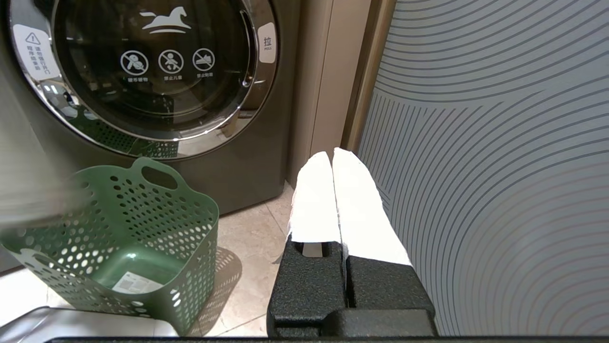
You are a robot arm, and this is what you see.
**gripper aperture needed for the white warning sticker @ x=32, y=42? In cm, please.**
5.6

**In this picture, how far from the camera is the white warning sticker @ x=32, y=42? In cm, please.**
57.7

